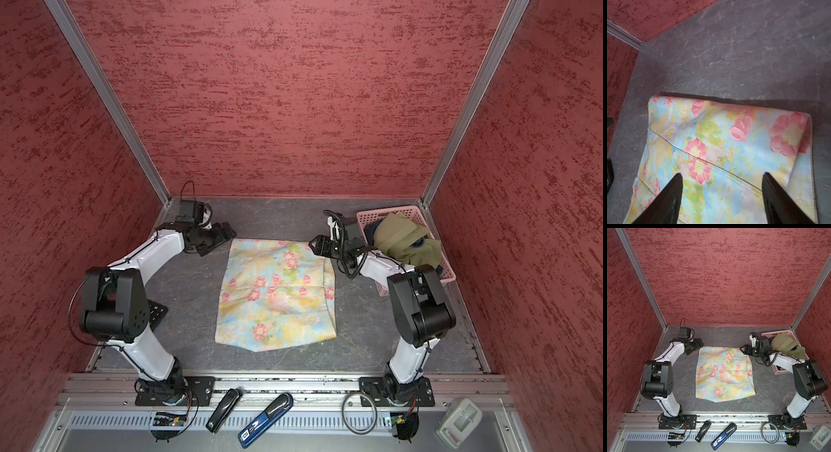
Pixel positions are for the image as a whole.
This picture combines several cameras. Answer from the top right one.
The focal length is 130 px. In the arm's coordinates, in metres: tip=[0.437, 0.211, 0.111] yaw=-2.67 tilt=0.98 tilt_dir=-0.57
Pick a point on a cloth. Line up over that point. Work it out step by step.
Cloth: at (717, 135)
Spot straight below the gripper: (761, 171)
Offset right in the image ≈ -0.057 m
Offset up in the image ≈ 0.045 m
Image right, in the arm's axes = (cos(yaw), sin(yaw)) = (cos(-2.67), sin(-2.67)) = (-0.891, -0.454)
Image up, in the arm's axes = (-sin(yaw), cos(yaw)) = (0.454, -0.891)
Move = offset right × image right + offset up × image up = -0.057 × (-0.891, -0.454) + 0.045 × (0.454, -0.891) = (0.071, -0.014) m
New position = tip + move = (0.437, 0.211) + (0.071, -0.014) = (0.508, 0.197) m
Distance to move = √(0.071² + (-0.014)²) = 0.072 m
Lined up already (within 0.02 m)? 0.072 ≥ 0.02, so no
